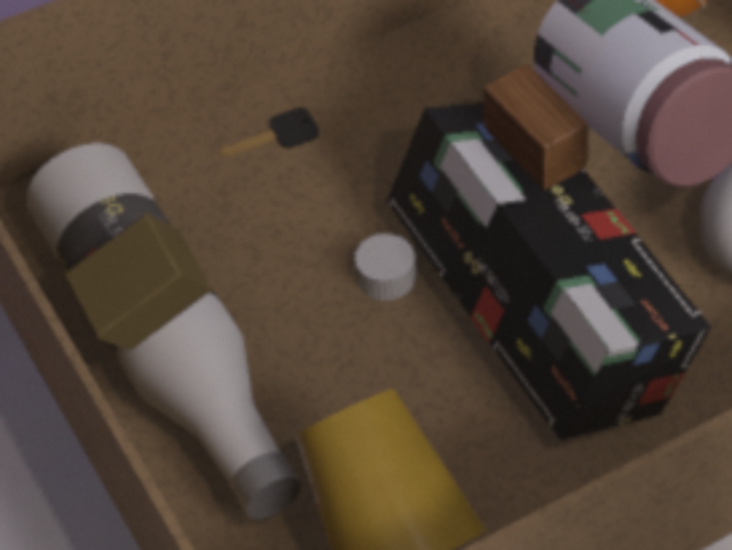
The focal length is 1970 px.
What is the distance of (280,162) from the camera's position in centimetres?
115.2

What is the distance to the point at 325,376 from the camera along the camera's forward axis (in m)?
1.06

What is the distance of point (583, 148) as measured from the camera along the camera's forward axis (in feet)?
3.35

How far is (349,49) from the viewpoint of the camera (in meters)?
1.20

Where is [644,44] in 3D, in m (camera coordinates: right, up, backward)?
(0.138, 0.115, -0.974)

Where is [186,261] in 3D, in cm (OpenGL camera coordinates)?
(-8.8, 0.7, -99.6)

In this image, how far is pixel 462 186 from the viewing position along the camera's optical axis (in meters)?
1.04

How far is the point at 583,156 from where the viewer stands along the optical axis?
1.03 meters

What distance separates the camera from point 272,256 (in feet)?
3.64

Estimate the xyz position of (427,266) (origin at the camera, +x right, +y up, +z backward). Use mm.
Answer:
(34, 5, -1102)

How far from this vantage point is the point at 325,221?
112.4 centimetres

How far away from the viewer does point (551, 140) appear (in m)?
1.00
